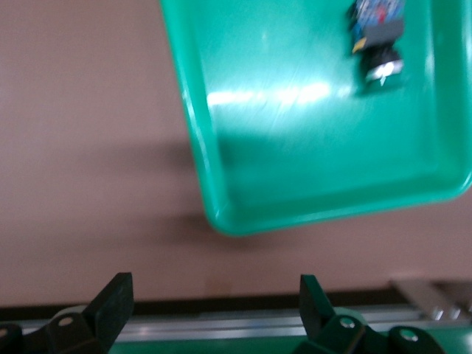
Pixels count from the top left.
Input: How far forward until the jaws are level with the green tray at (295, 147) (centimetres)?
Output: 12.7 centimetres along the approach axis.
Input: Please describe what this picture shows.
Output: The picture shows a green tray holding a small, partly visible multicoloured object with a dark end, resting on a pinkish-brown surface, with two black gripper fingers at the bottom edge.
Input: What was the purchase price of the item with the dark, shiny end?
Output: The price of that item cannot be determined from the photo.
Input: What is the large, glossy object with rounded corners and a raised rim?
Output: A green plastic tray.
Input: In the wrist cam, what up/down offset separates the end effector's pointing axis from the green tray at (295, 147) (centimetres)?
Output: Estimate: 7.5 centimetres up.
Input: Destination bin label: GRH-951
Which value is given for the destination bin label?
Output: GRH-951
